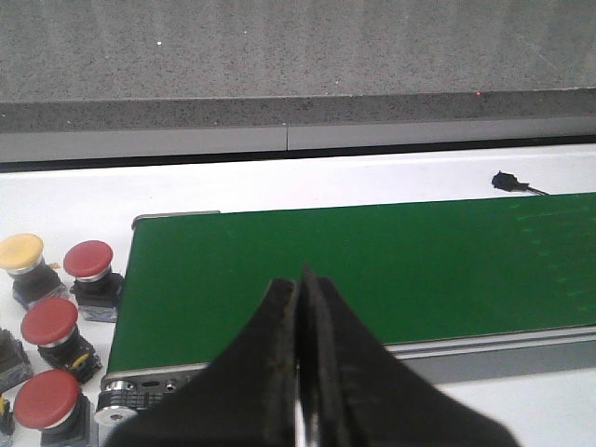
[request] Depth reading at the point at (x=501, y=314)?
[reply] About 36.1 centimeters
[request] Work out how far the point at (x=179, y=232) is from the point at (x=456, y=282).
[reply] About 24.4 centimeters
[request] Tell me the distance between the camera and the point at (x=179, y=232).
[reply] About 41.2 centimeters
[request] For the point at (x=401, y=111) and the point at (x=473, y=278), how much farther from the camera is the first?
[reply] About 19.0 centimeters
